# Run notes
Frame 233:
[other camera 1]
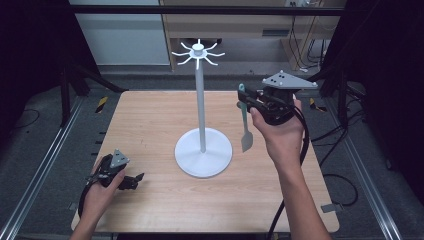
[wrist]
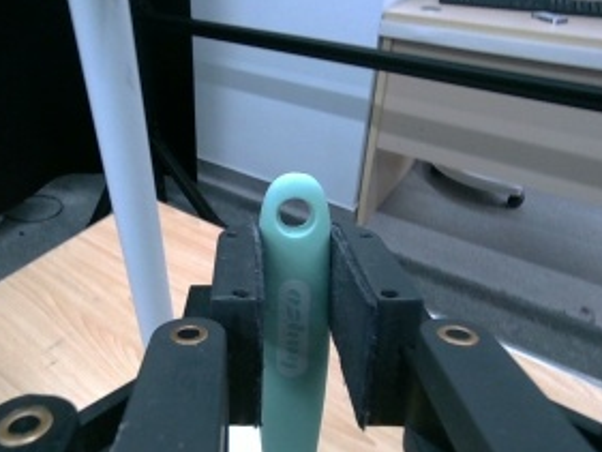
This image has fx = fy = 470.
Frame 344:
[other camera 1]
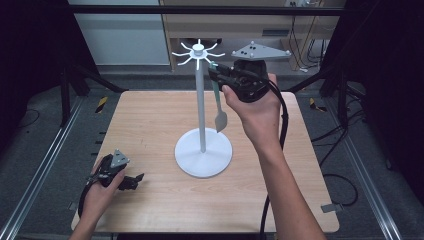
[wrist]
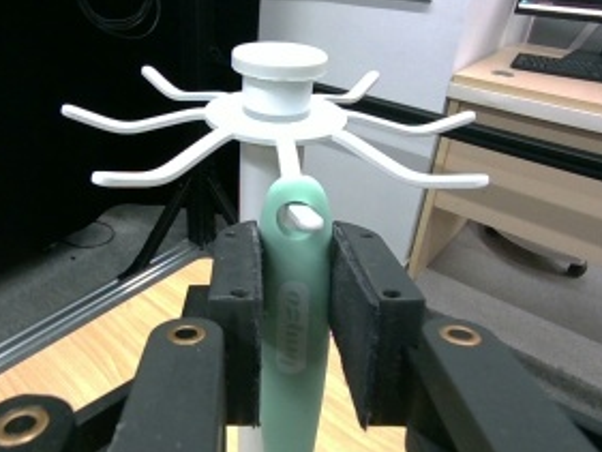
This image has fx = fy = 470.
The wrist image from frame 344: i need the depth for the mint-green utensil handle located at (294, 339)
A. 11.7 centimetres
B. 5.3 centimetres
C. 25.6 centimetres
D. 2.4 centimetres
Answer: A.
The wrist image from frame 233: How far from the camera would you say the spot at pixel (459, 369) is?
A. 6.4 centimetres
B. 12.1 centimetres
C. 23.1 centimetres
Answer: A.
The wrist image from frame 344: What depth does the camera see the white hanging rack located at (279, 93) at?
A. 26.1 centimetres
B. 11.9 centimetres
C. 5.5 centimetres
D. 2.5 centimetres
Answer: B.
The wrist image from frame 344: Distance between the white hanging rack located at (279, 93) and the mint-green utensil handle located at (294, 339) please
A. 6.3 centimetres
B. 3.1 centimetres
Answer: A.
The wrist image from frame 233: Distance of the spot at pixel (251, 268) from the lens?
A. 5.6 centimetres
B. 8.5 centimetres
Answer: B.
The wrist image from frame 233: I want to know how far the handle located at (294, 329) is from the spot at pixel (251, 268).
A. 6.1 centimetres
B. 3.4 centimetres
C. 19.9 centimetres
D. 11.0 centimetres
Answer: B.
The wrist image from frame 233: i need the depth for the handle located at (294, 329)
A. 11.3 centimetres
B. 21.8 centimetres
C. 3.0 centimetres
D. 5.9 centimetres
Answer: A.
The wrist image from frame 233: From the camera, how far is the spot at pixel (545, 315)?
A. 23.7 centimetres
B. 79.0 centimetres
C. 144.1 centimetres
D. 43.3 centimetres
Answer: C.
